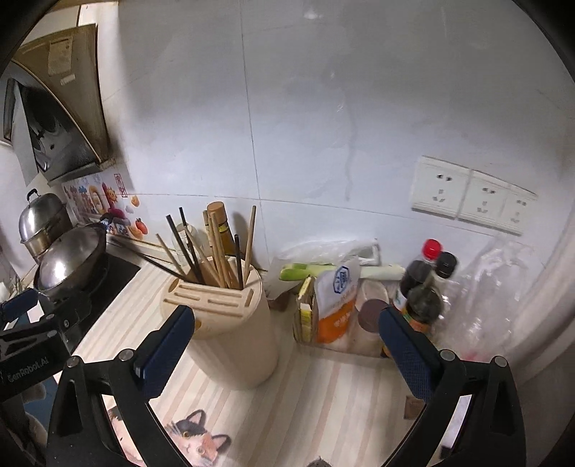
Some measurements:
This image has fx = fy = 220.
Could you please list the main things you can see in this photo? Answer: A beige utensil holder, a pan, bottles with red and black caps, plastic bags, wall sockets and black gripper parts are in view.
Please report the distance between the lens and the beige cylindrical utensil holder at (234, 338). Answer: It's about 22.7 centimetres away.
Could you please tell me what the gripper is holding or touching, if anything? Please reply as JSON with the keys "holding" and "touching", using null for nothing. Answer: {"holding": null, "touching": null}
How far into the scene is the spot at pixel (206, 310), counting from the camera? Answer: Roughly 24.0 centimetres.
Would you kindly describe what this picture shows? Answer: It shows a kitchen counter against a pale wall, with a pan on the left, a beige container of utensils in the middle, and bottles and bags on the right, seen past black gripper parts.
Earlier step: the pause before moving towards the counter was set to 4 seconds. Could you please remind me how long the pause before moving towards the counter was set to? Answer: 4 seconds
